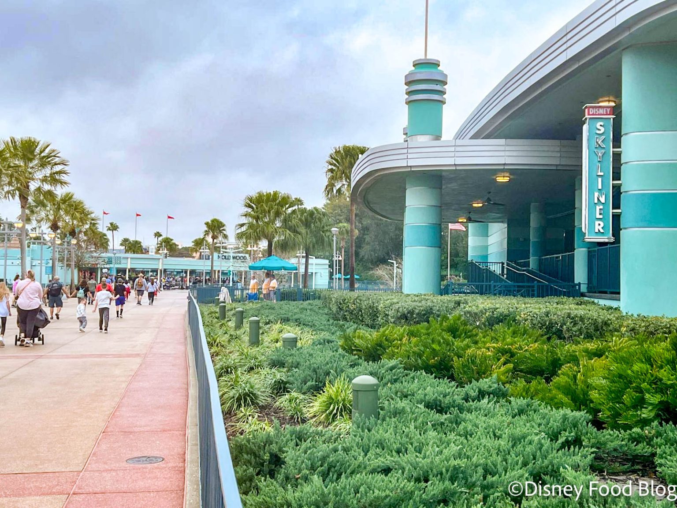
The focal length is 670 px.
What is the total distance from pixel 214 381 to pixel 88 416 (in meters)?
4.30

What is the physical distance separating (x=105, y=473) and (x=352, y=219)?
33.5 metres

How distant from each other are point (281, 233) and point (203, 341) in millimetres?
35333

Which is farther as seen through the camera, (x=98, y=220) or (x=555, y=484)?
(x=98, y=220)

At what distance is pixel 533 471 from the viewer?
15.6 ft

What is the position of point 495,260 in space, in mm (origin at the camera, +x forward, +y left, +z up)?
(35094, -8259, -336)

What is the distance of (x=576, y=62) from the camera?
1320cm

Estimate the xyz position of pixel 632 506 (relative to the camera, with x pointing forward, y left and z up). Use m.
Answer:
(4.00, -1.76, -1.52)

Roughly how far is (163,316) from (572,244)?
17640mm

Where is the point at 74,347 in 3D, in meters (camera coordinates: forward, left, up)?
(15.99, 6.32, -2.23)

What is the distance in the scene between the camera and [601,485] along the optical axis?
4.42 metres

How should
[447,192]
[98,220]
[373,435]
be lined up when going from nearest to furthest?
[373,435]
[447,192]
[98,220]

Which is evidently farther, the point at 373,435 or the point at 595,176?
the point at 595,176

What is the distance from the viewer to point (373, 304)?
623 inches

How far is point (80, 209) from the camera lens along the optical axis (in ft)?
199

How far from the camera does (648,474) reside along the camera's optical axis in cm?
517

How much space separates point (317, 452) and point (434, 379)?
312 cm

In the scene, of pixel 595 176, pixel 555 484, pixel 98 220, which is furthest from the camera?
pixel 98 220

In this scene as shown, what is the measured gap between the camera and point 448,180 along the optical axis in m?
21.4

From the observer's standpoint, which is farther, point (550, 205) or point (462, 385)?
point (550, 205)

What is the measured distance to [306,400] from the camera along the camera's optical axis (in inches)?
309

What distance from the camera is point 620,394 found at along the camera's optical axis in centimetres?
579

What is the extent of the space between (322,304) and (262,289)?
1021cm
